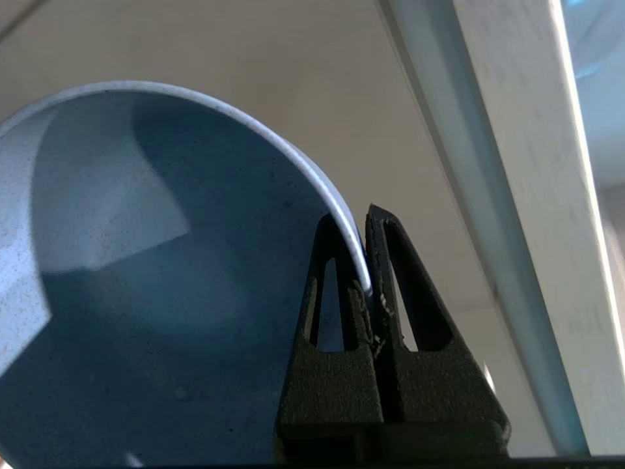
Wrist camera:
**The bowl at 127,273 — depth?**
It's 18.2 cm away.

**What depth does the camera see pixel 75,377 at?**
Around 16.6 cm.

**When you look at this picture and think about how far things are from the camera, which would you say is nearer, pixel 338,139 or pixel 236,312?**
Closer: pixel 236,312

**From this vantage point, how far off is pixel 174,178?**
Approximately 16.6 cm.

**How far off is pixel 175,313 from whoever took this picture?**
It's 18.7 cm away.

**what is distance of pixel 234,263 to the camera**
Roughly 18.3 cm.

